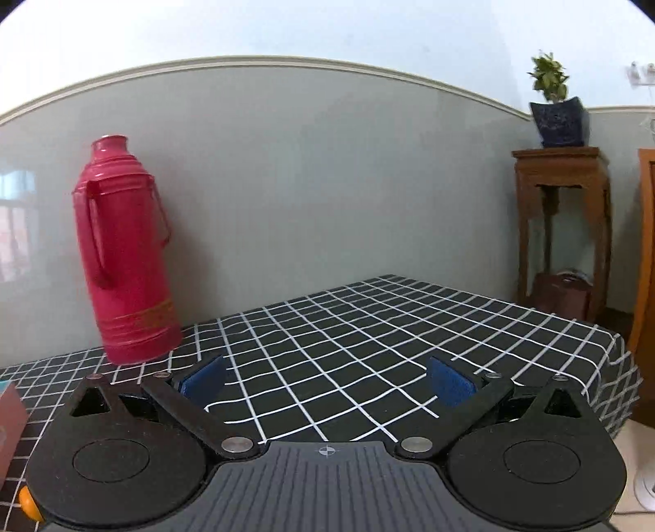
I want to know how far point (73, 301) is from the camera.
44.0 centimeters
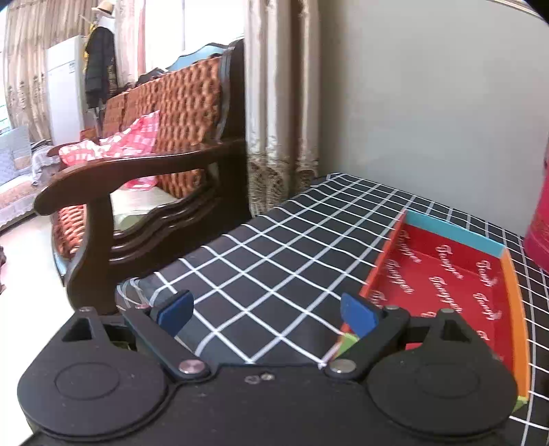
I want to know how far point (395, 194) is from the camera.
51.0 centimeters
